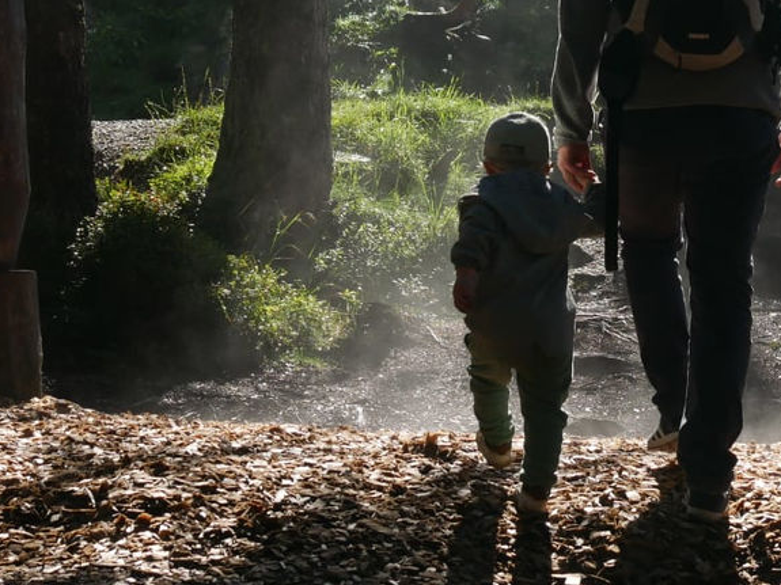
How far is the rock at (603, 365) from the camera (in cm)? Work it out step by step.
Edge pixels: (573, 364), (640, 364)
Actual size ≈ 40.5 cm
Apparent size = 640 - 573 = 67 px
Focal length ≈ 1450 px
Depth = focal length * actual size / apparent size = 1450 * 40.5 / 67 = 876.5 cm
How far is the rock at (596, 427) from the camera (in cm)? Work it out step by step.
Edge pixels: (566, 429), (626, 429)
Actual size ≈ 29.9 cm
Apparent size = 626 - 566 = 60 px
Depth = focal length * actual size / apparent size = 1450 * 29.9 / 60 = 722.6 cm
